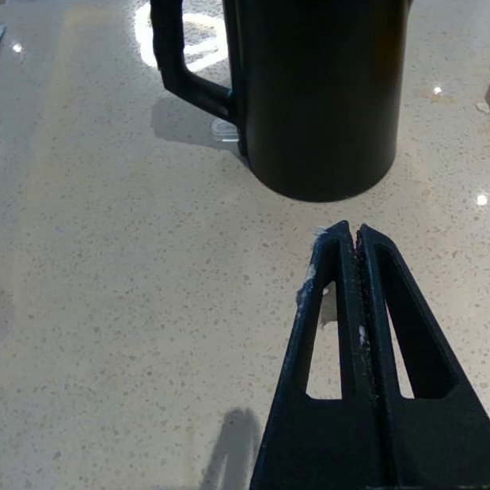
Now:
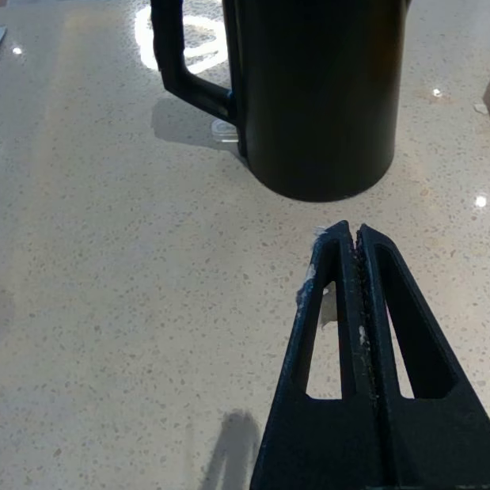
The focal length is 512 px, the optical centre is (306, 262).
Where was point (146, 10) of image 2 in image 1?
[146, 8]
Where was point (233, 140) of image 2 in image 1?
[233, 139]
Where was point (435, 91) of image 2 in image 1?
[437, 90]
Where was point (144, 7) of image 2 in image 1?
[143, 5]
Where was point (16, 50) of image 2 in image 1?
[15, 48]
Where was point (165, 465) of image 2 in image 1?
[165, 467]
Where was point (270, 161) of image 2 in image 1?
[270, 160]
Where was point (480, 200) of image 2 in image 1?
[482, 200]
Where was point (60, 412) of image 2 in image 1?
[59, 415]
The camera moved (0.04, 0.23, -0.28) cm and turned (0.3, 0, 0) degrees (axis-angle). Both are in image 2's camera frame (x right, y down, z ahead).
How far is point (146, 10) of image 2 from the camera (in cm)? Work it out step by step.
In image 1: (146, 8)
Lens distortion: small
With the camera's turn undone = (146, 8) rotated by (-0.3, 0, 0) degrees = (146, 11)
Disparity in y = 11 - 10 = 1 px, too small to triangulate
Depth ~ 57.7 cm
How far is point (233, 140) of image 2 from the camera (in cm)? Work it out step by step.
In image 1: (233, 139)
Lens distortion: small
With the camera's turn undone = (233, 139) rotated by (-0.3, 0, 0) degrees = (233, 142)
Disparity in y = 142 - 140 = 2 px, too small to triangulate
Depth ~ 46.3 cm
